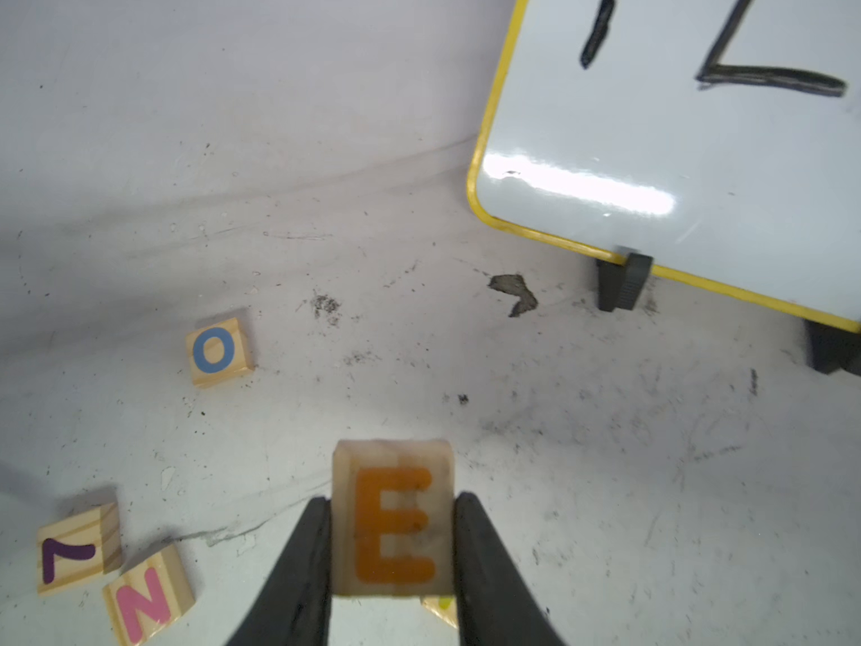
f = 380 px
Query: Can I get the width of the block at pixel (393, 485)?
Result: 2.8 cm.
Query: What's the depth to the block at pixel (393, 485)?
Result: 8.8 cm.
